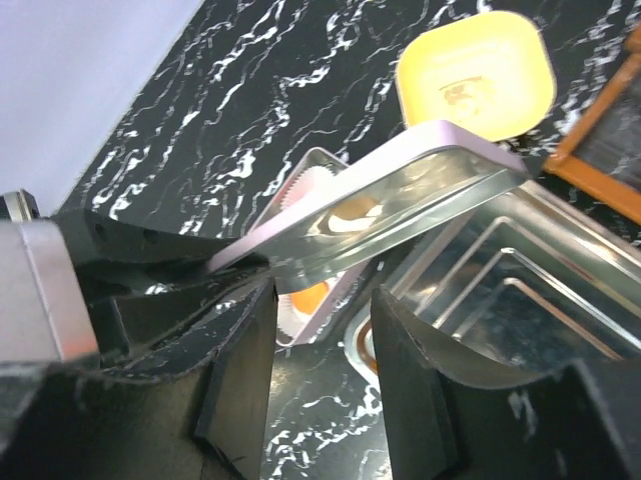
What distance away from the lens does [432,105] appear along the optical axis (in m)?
0.44

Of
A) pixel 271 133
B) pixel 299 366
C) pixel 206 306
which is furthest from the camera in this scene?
pixel 271 133

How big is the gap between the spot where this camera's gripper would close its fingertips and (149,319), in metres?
0.07

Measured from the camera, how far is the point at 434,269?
0.41m

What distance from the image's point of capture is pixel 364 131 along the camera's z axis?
464 mm

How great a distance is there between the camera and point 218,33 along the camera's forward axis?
1.848ft

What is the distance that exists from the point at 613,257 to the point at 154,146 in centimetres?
57.2

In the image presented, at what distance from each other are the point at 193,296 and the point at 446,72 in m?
0.39

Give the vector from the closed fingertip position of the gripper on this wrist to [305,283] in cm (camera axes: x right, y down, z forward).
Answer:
(-1.2, 0.9, 13.8)

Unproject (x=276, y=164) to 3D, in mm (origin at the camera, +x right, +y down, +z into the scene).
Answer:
(-60, -100, 493)

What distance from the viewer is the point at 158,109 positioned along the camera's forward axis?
1.883ft

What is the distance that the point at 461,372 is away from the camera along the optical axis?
70mm

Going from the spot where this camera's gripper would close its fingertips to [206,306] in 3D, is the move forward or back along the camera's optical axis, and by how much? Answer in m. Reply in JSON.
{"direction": "forward", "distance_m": 0.042}

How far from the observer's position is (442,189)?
0.18 meters

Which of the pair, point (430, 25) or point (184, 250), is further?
point (430, 25)

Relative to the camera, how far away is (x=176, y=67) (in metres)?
0.58

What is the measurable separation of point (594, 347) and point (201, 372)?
15.54 inches

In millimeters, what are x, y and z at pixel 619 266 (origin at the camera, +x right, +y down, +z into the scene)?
(271, 20, 356)

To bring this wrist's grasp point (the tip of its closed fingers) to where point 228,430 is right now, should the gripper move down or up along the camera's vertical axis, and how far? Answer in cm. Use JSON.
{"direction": "down", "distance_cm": 2.1}

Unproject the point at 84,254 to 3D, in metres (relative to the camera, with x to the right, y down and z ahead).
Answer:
(-0.086, 0.004, 0.140)

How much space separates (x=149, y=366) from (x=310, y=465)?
39.9cm

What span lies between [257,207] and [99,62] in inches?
13.86

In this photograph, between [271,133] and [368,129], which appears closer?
[368,129]

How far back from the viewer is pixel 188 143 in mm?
544

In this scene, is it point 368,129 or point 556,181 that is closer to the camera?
point 556,181

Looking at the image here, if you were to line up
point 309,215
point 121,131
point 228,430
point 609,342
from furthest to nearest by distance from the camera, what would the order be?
1. point 121,131
2. point 609,342
3. point 309,215
4. point 228,430

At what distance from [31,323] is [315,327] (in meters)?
0.35
